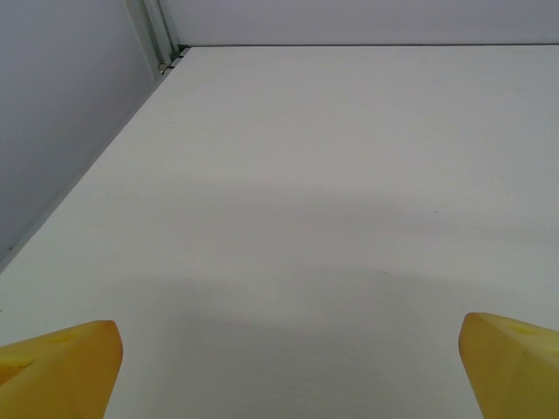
(1) whats closer to the camera the spot at pixel (208, 109) or the spot at pixel (345, 156)
A: the spot at pixel (345, 156) B: the spot at pixel (208, 109)
Solution: A
(2) Please report the distance between the lens and the spot at pixel (93, 384).
A: 0.044m B: 0.084m
Solution: B
(3) If I'm looking through this camera, how far away is the spot at pixel (96, 24)?
A: 0.343m B: 0.559m
Solution: A
